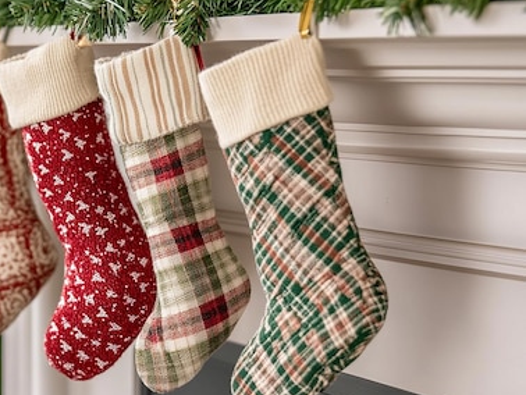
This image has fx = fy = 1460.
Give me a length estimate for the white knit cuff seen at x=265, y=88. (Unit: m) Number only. 0.15
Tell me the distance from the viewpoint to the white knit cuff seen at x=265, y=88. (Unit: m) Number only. 1.70
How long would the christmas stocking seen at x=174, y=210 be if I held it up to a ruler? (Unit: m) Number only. 0.42
